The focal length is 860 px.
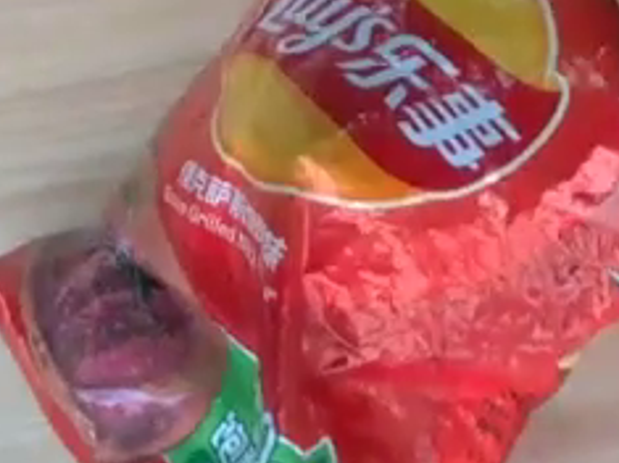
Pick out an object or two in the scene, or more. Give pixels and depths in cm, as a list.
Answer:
- chips bag (478, 203): 16.7 cm

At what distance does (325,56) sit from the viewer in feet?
0.594

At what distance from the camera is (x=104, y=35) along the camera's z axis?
324 mm

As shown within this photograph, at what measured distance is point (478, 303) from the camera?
17.5 cm

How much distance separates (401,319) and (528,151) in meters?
0.041

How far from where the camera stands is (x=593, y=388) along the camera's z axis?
0.236 metres

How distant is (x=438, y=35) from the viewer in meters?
0.178

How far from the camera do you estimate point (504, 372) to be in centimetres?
18.5

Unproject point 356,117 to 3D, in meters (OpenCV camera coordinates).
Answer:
(0.009, -0.023, 0.172)

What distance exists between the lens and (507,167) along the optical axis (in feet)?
0.549

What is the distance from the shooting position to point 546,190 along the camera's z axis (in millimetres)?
168

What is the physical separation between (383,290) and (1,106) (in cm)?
20.6

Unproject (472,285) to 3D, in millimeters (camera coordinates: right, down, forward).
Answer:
(32, 11, 174)

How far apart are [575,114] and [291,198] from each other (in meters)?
0.058
